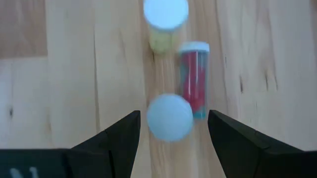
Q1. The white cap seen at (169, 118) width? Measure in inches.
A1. 1.0 in.

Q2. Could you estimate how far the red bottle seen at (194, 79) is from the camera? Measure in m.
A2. 0.135 m.

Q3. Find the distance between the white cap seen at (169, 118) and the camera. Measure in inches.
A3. 3.5 in.

